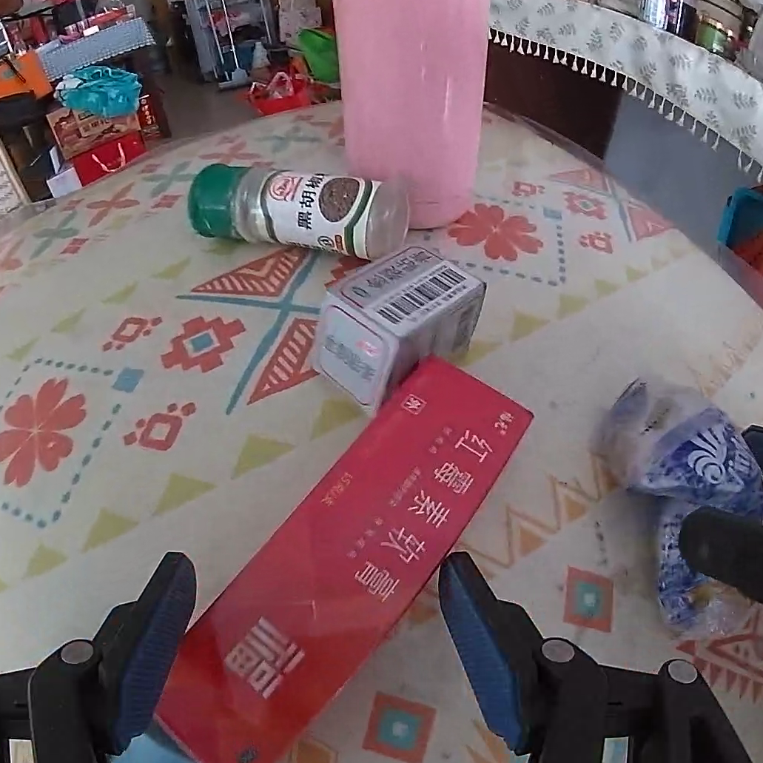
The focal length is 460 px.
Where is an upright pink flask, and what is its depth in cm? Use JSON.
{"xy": [409, 75], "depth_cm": 13.9}
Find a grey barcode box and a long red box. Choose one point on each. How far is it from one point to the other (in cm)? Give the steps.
Grey barcode box: pixel (395, 325), depth ≈ 13.4 cm
Long red box: pixel (350, 562), depth ≈ 11.1 cm
Offset in the image plane ≈ 6.7 cm
Depth offset = 13.4 - 11.1 = 2.3 cm
Distance = √(offset in the image plane² + depth offset²) = √(6.7² + 2.3²) = 7.1 cm
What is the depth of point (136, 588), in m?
0.14
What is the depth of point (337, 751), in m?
0.11
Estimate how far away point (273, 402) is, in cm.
16.8
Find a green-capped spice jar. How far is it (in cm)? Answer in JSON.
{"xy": [298, 209], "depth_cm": 18.0}
